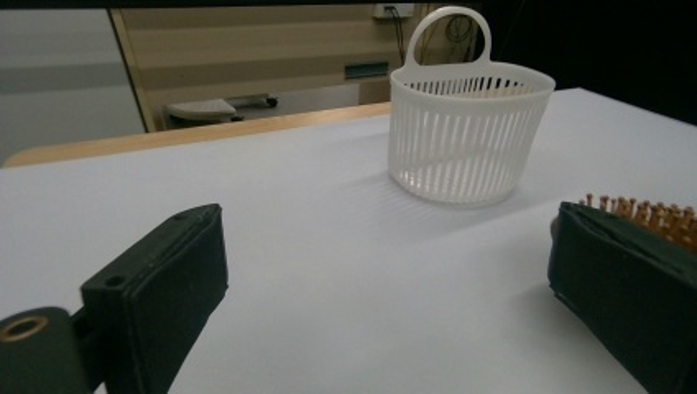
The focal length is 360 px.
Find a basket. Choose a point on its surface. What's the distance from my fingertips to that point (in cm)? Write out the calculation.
Where the fingertips would meet: at (379, 220), depth ≈ 11.4 cm
Basket: at (467, 107), depth ≈ 24.6 cm
Ahead = object depth - fingertip depth = 24.6 - 11.4 = 13.2 cm
Right of the fingertips ≈ 7.2 cm
Down from the fingertips ≈ -6.9 cm
Distance = √(ahead² + right² + down²) = √(13.2² + 7.2² + (-6.9)²) = 16.5 cm
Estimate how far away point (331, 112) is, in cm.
52.3
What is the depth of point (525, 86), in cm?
32.1
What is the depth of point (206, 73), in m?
1.318
